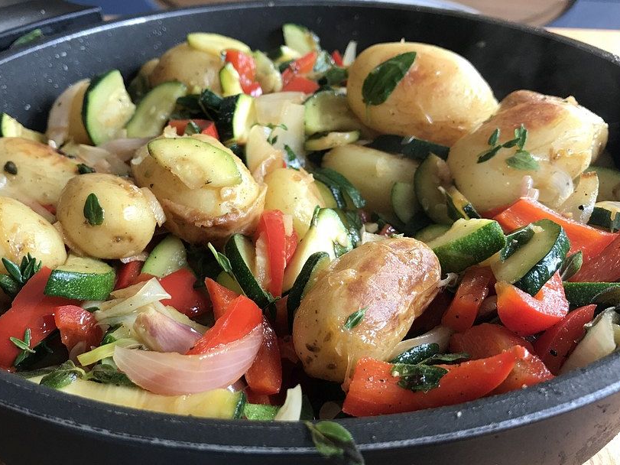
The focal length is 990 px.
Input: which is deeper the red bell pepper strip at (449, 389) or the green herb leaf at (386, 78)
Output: green herb leaf
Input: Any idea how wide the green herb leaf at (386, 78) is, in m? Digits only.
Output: 0.013
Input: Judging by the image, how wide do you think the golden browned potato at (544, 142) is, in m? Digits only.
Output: 0.049
